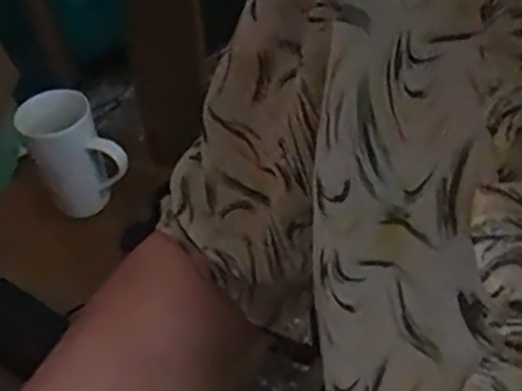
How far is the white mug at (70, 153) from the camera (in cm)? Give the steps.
Opposite edges: (31, 96), (105, 206)
Real size ≈ 16.3 cm
Size in pixels = sqrt((105 - 31)^2 + (206 - 96)^2) = 133 px
Focal length ≈ 740 px
Distance from the camera = focal length * real size / size in pixels = 740 * 16.3 / 133 = 90.7 cm
